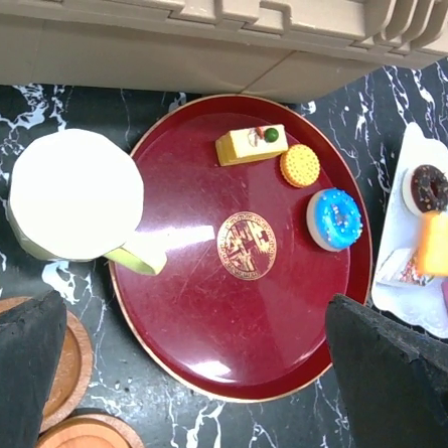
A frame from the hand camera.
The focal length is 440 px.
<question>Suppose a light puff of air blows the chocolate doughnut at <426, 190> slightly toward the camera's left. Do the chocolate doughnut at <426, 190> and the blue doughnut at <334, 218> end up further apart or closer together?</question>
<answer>Closer together</answer>
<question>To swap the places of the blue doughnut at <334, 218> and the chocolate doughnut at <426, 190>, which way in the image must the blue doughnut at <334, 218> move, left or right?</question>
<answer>Right</answer>
